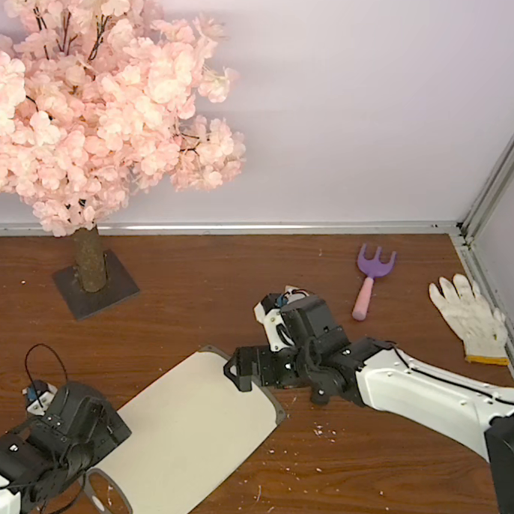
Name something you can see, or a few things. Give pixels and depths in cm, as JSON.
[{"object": "purple pink garden fork", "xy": [373, 268], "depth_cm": 114.7}, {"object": "dark metal tree base plate", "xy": [118, 285], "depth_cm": 114.1}, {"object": "pink artificial blossom tree", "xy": [90, 100], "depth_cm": 77.6}]
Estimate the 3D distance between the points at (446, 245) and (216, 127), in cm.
69.2
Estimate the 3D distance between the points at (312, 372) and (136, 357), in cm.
41.6
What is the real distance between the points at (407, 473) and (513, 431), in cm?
47.5
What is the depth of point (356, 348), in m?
0.685
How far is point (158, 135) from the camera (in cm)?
72.5
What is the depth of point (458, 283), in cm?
112.9
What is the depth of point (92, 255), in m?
1.040
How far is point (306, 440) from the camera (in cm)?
91.8
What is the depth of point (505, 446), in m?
0.457
